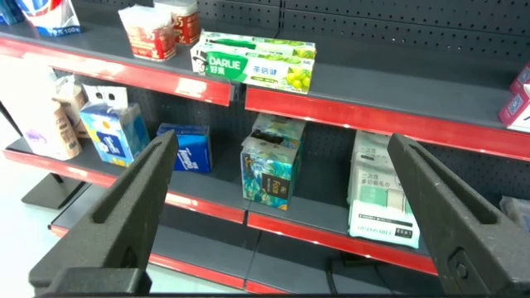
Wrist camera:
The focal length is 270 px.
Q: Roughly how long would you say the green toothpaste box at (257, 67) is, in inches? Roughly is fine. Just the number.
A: 9
